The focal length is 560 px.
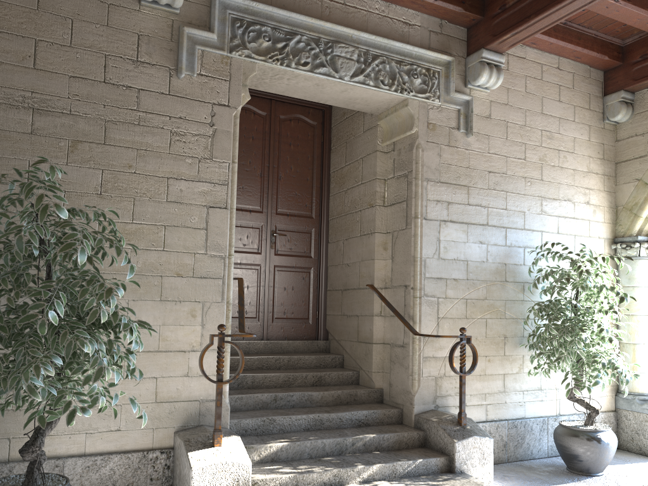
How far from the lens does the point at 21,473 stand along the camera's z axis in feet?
8.86

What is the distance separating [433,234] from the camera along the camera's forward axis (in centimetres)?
389

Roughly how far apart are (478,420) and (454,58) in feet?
8.45

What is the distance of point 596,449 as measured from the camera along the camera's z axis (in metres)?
3.70

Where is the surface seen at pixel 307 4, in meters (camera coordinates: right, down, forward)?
(-0.11, -1.67, 3.54)

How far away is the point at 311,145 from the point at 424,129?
1.25 meters

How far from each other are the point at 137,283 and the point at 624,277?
3932 millimetres

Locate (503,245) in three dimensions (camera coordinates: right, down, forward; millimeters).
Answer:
(1334, -173, 4167)

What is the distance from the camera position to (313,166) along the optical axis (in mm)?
4844

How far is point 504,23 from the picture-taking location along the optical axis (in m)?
3.78

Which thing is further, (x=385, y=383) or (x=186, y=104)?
(x=385, y=383)

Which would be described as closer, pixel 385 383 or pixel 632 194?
pixel 385 383

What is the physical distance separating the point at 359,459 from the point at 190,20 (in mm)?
2705

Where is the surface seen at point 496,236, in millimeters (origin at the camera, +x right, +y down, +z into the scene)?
(1274, -242, 4142)

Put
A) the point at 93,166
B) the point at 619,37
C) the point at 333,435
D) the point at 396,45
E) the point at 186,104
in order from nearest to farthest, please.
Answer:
the point at 93,166 < the point at 186,104 < the point at 333,435 < the point at 396,45 < the point at 619,37

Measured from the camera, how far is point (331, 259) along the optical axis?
4.76 metres

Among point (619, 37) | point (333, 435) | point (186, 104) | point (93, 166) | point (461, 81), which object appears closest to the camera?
point (93, 166)

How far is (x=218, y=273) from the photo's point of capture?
10.5 feet

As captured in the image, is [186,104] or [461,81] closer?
[186,104]

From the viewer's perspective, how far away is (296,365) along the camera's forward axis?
4.33 metres

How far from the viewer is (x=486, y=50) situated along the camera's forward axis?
13.0 ft

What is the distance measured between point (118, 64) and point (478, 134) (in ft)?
8.18

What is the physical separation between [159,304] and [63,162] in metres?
0.87
